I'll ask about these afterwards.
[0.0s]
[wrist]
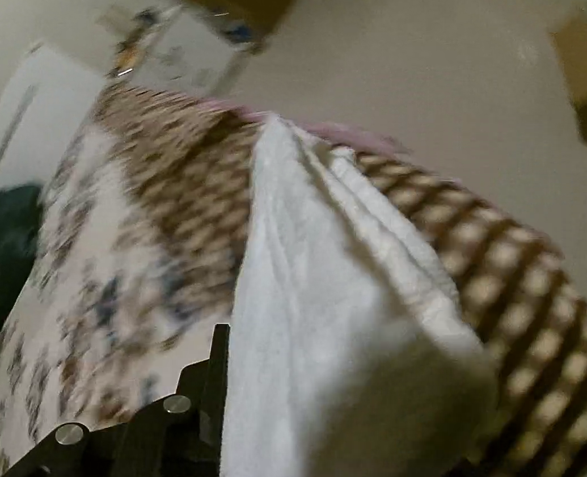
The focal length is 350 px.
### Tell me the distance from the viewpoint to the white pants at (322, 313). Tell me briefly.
Maybe 74 millimeters.

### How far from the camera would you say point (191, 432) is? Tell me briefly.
69 millimeters, roughly.

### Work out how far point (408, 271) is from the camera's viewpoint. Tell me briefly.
Looks like 78 millimeters.

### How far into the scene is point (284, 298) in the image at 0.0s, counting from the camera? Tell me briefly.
It's 83 millimeters away.

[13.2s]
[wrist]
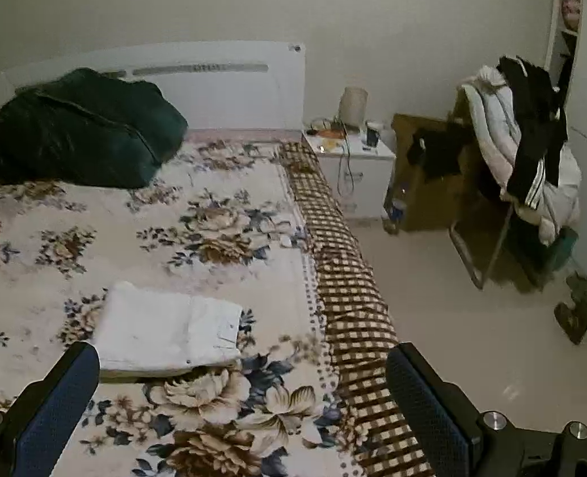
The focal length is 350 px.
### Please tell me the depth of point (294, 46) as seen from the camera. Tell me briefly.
Point (294, 46) sits about 1564 millimeters away.

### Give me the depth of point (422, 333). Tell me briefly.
Roughly 1394 millimeters from the viewpoint.

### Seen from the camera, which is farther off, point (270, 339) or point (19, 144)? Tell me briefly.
Point (19, 144) is the farther one.

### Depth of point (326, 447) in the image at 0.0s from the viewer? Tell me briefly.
That's 55 millimeters.

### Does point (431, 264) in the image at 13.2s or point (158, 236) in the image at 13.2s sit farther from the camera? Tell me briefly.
Point (431, 264) in the image at 13.2s is the more distant one.

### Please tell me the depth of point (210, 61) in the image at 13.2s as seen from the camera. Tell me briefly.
About 1508 millimeters from the camera.

